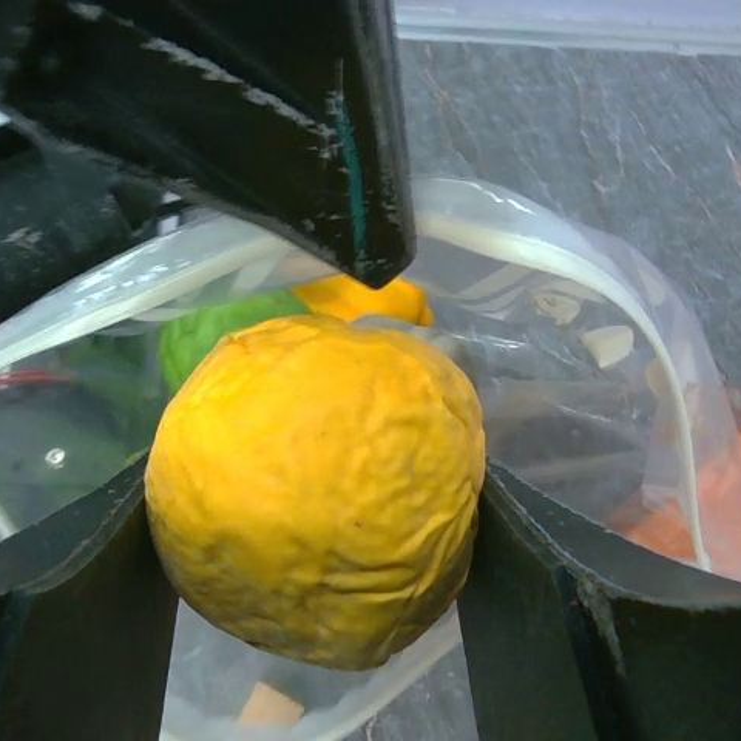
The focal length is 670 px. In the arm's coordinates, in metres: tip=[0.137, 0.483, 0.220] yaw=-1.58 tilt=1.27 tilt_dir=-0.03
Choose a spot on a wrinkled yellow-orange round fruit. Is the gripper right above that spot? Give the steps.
Wrinkled yellow-orange round fruit: pixel (315, 487)
Where the gripper would land: (318, 447)
Gap right in the image ≈ -0.004 m
Gap up in the image ≈ -0.021 m
Image right, in the arm's axes = (cos(yaw), sin(yaw)) = (cos(-1.58), sin(-1.58)) = (-0.009, -1.000)
Image up, in the arm's axes = (-sin(yaw), cos(yaw)) = (1.000, -0.009)
Move = gap right × image right + gap up × image up = -0.004 × (-0.009, -1.000) + (-0.021) × (1.000, -0.009) = (-0.021, 0.004) m
Target = tip + move = (0.137, 0.483) + (-0.021, 0.004) = (0.116, 0.487) m
Distance to move = √((-0.021)² + 0.004²) = 0.021 m
Lined up (within 0.02 m)? 0.021 ≥ 0.02, so no
